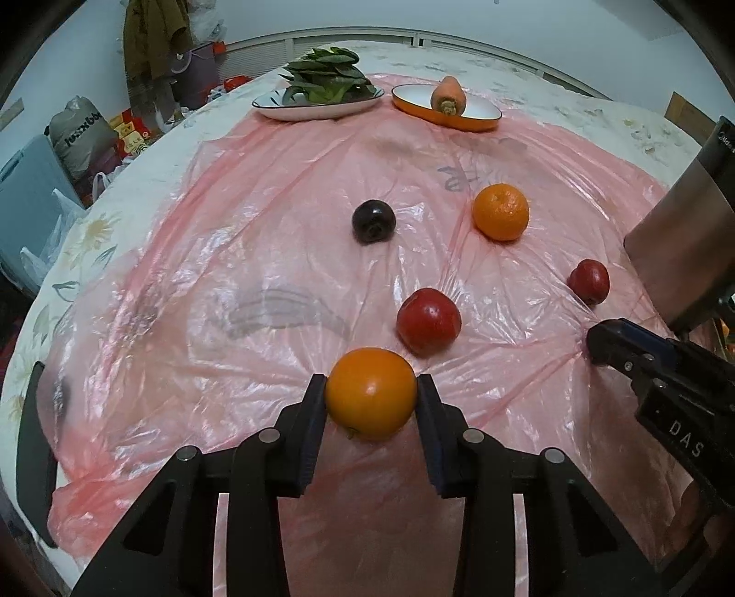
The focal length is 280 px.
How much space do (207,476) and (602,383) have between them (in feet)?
0.66

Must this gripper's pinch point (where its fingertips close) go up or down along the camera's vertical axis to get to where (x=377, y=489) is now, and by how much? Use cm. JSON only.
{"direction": "down", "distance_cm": 4.3}

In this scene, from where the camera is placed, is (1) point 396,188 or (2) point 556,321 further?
(1) point 396,188

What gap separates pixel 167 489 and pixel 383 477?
8.7 centimetres

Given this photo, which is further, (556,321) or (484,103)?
(484,103)

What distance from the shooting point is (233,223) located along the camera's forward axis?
0.566 ft

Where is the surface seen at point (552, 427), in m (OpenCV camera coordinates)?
(0.095, 0.061, 0.114)

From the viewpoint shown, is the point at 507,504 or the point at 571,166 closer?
the point at 507,504

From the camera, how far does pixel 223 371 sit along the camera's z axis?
0.13 meters

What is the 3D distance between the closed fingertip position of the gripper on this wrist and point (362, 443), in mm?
29

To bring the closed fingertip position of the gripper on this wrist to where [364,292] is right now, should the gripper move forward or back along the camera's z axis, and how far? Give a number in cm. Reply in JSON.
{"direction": "forward", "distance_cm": 2.9}

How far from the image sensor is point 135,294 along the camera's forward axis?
0.14 meters

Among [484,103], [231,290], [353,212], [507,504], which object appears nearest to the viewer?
[507,504]

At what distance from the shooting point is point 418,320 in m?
0.14

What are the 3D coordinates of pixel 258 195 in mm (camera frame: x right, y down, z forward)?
(-83, -85, 187)

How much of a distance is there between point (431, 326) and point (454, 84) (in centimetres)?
41.2

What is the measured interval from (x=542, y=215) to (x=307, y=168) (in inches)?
8.09

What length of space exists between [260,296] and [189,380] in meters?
0.06

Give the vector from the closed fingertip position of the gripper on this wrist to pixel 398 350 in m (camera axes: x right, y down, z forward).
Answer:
(0.015, -0.014, 0.012)

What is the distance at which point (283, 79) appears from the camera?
17.66 inches

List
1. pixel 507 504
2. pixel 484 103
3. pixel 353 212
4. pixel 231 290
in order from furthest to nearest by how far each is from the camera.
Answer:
pixel 484 103
pixel 353 212
pixel 231 290
pixel 507 504

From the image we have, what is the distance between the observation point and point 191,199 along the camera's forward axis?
18.7 cm

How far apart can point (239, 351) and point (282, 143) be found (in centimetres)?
21.4

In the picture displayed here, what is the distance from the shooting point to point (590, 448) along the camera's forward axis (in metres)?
0.10

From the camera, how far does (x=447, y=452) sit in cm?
7.1

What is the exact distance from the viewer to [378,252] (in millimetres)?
175

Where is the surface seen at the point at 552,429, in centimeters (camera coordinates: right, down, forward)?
(9.5, 6.2, 11.3)
